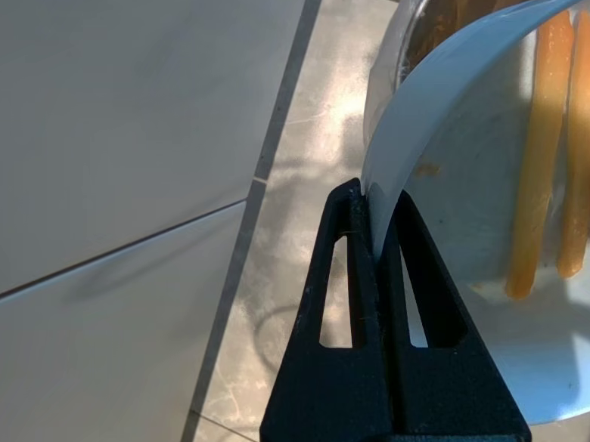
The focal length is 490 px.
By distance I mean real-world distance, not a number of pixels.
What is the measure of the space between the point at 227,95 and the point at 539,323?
30.0 cm

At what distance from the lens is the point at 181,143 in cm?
36.0

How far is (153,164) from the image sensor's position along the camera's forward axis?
0.338 meters

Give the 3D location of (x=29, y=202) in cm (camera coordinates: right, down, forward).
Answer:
(-12.9, -0.9, 24.8)

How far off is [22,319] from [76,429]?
0.171m

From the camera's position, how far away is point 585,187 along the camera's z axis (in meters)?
0.141

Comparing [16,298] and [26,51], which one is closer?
[26,51]

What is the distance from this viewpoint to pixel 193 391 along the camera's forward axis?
0.686m

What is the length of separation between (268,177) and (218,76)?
0.787ft

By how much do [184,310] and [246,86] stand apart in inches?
9.64

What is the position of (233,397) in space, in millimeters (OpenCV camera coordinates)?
(-84, 241, 682)

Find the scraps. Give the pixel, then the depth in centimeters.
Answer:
[553, 169], 14.3 centimeters

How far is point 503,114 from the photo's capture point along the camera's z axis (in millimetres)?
140

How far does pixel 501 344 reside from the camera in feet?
0.524

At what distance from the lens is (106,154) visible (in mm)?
287

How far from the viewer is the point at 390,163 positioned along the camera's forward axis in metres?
0.108

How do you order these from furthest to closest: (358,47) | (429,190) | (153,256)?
(358,47), (153,256), (429,190)

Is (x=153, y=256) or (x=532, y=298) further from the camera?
(x=153, y=256)
